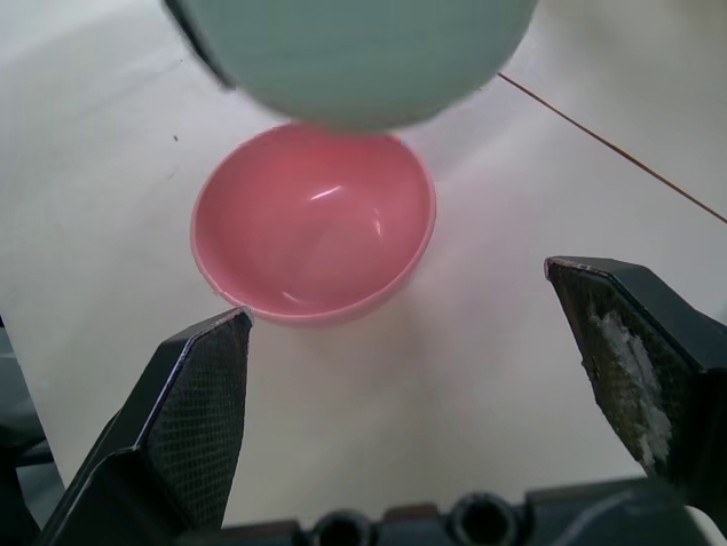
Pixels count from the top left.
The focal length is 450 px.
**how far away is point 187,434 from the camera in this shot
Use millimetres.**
69 millimetres

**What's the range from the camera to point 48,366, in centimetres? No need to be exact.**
25 centimetres

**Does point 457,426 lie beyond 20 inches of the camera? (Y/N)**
N

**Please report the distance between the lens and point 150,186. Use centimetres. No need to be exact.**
30 centimetres

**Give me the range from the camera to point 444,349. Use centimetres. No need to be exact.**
23 centimetres

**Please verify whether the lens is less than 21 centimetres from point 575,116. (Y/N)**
N

